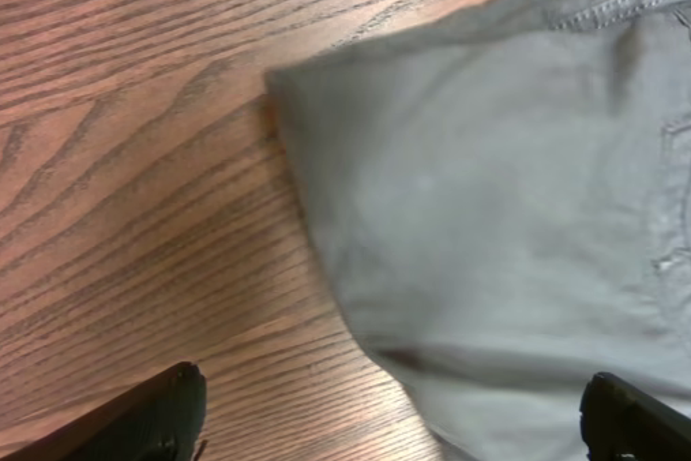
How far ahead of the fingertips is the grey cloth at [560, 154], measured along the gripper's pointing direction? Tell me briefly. About 14.6 cm, forward only.
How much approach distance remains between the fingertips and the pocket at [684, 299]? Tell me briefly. Approximately 14.4 cm.
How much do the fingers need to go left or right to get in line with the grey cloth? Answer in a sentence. That's 8.3 cm right.
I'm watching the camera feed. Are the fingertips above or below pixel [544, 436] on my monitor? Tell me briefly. In the photo, the fingertips are above pixel [544, 436].
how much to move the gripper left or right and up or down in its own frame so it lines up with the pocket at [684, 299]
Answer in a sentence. The alignment correction needed for the pocket at [684, 299] in the end effector's frame is 16.9 cm right and 7.7 cm down.
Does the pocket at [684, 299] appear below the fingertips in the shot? No.
